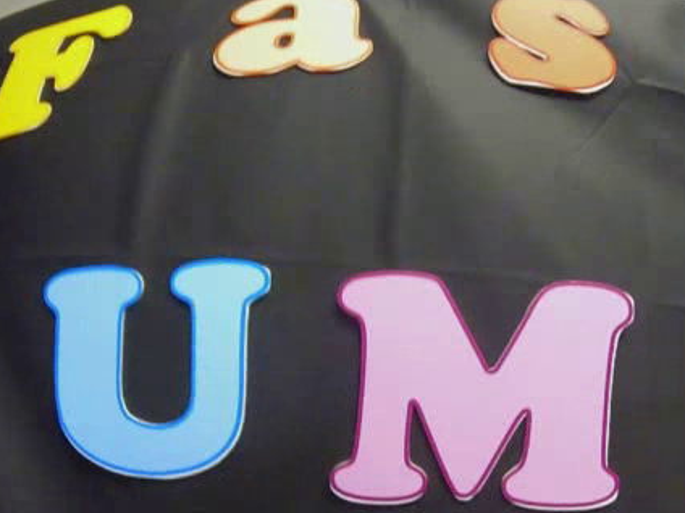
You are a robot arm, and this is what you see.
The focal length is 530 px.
Question: At what distance from the camera does the point at <580, 171> appear (inches)?
Answer: 25.4 inches

Question: At what distance from the camera does the point at <361, 125> appear (inches)?
Answer: 27.4 inches

Question: At what distance from the camera does the point at <525, 365> appear (inches)?
Answer: 22.9 inches

Question: At what distance from the camera does the point at <601, 487> appear (inches)?
Answer: 20.7 inches

